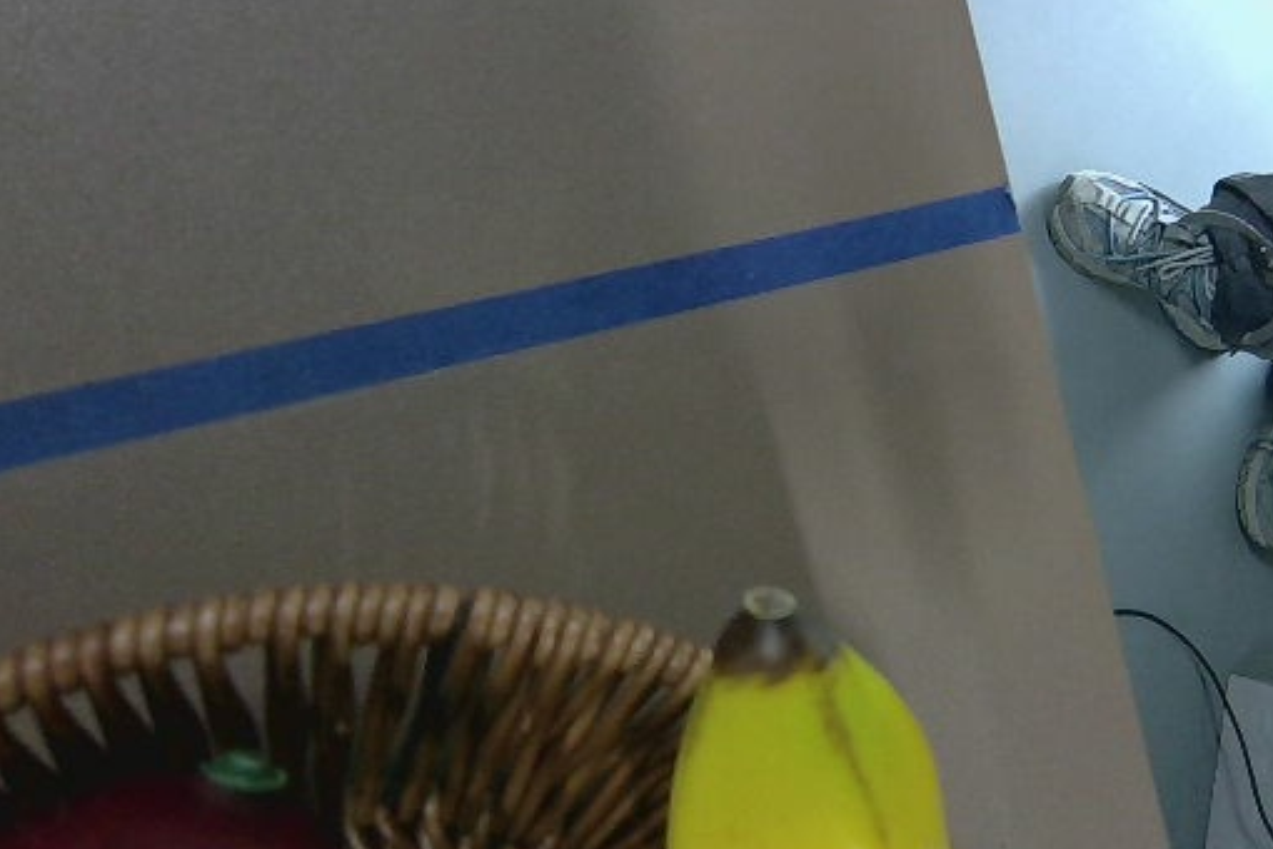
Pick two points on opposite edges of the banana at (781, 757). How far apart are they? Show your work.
Actual size ≈ 3.2 cm
Edges: (680, 757), (932, 757)
Size in pixels = 932 - 680 = 252 px
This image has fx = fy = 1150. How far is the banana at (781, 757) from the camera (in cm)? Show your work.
Distance = focal length * actual size / size in pixels = 1150 * 3.2 / 252 = 14.6 cm
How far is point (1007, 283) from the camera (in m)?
0.238
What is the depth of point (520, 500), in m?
0.200
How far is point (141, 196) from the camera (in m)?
0.183
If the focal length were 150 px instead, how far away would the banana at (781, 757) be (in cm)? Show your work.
Distance = focal length * actual size / size in pixels = 150 * 3.2 / 252 = 1.9 cm
